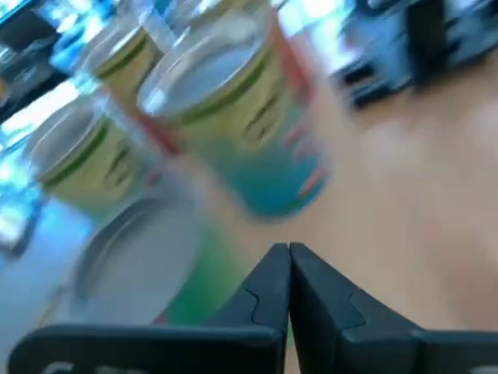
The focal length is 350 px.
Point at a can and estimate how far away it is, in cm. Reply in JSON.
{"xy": [216, 91], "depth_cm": 15.2}
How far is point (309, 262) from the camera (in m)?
0.089
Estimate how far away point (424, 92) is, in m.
0.414
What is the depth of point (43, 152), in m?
0.207
